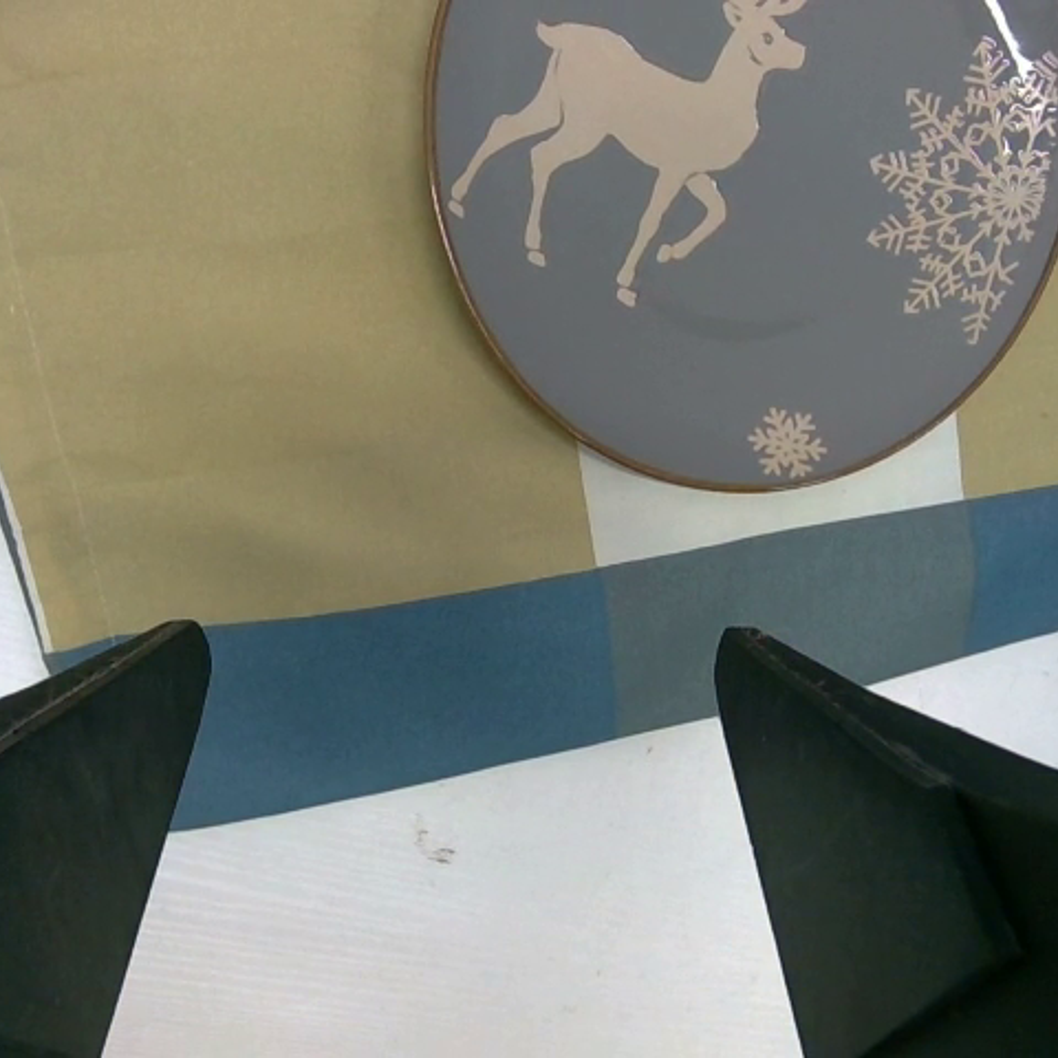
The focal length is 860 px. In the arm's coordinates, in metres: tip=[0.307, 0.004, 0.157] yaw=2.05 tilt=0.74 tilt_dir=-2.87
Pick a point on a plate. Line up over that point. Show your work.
Plate: at (768, 221)
Going straight down, the gripper lands at: (398, 528)
Offset right in the image ≈ 0.121 m
Offset up in the image ≈ 0.100 m
Image right, in the arm's axes = (cos(yaw), sin(yaw)) = (cos(2.05), sin(2.05)) = (-0.461, 0.887)
Image up, in the arm's axes = (-sin(yaw), cos(yaw)) = (-0.887, -0.461)
Move = offset right * image right + offset up * image up = 0.121 * (-0.461, 0.887) + 0.100 * (-0.887, -0.461) = (-0.144, 0.061) m
New position = tip + move = (0.307, 0.004) + (-0.144, 0.061) = (0.163, 0.065) m
Length of the move = sqrt((-0.144)^2 + 0.061^2) = 0.156 m
Lined up before moving (within 0.02 m)? 0.156 >= 0.02, so no
